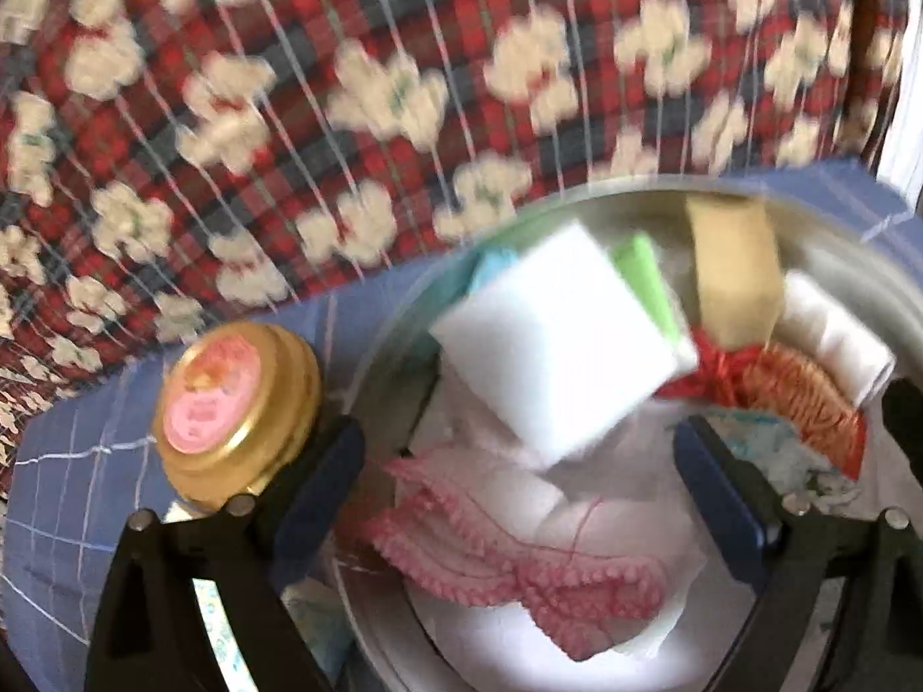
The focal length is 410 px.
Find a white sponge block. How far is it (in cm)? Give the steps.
Position in the image: (556, 333)
Endpoints: (502, 273), (613, 425)
Size in pixels = √((613 - 502)² + (425 - 273)²) = 188 px
Actual size ≈ 5.8 cm
Distance = focal length × actual size / size in pixels = 410 × 5.8 / 188 = 12.6 cm
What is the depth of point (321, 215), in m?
0.25
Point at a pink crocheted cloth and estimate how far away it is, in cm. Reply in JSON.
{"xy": [529, 565], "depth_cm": 10.4}
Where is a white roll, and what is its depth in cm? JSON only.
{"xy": [838, 339], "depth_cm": 14.6}
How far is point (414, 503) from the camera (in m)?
0.12
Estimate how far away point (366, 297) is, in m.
0.28
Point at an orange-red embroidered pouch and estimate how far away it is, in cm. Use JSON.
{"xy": [795, 392], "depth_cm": 13.7}
